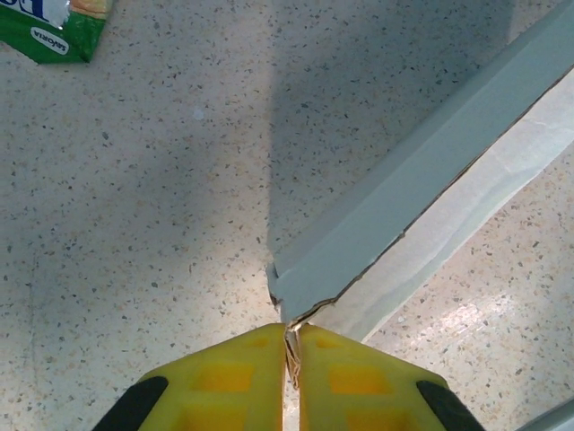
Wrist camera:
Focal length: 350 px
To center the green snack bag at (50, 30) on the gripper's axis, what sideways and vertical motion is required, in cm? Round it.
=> Left: 16 cm, up: 8 cm.
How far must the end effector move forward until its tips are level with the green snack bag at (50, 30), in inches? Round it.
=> 7 in.
